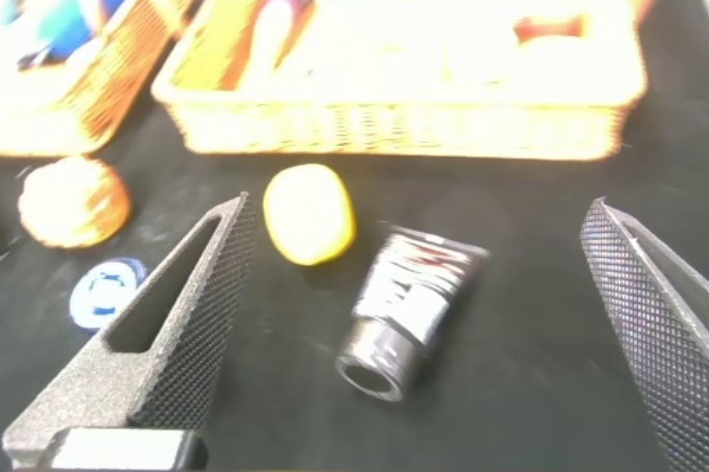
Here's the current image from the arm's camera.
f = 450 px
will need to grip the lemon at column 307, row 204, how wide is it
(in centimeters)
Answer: around 6 centimeters
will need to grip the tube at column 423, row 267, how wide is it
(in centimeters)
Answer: around 5 centimeters
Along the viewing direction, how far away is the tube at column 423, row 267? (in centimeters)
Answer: around 32 centimeters
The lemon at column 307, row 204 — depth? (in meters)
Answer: around 0.33 meters
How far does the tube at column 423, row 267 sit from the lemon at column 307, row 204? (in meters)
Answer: around 0.09 meters
